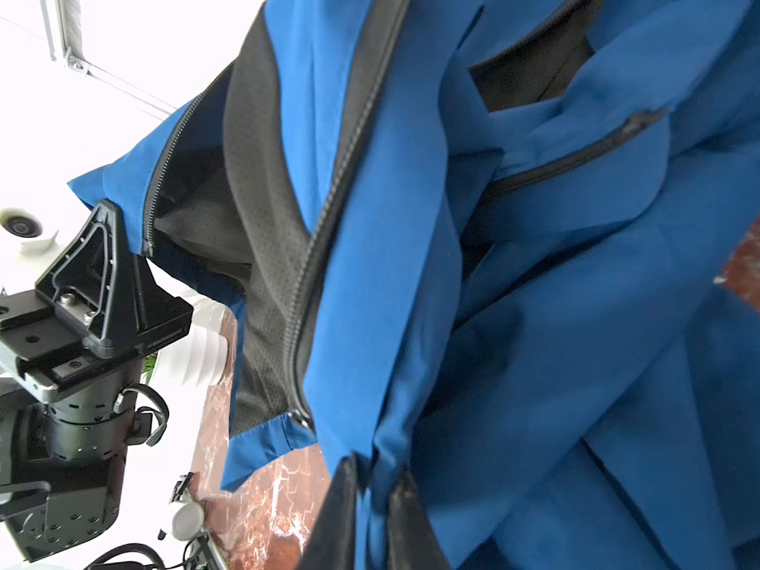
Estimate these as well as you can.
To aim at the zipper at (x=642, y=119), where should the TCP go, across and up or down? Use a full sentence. In the plane perpendicular to the gripper's axis, the tool must move to align with the zipper at (x=642, y=119) by 0.090 meters right and 0.086 meters up.
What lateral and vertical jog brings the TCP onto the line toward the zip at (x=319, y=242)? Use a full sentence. In the plane perpendicular to the gripper's axis, the tool must move to align with the zip at (x=319, y=242) by 0.010 meters left and 0.063 meters up.
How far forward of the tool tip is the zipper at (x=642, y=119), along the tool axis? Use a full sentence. Only counting the approach direction, the zipper at (x=642, y=119) is forward of the fingertip plane by 0.052 meters.
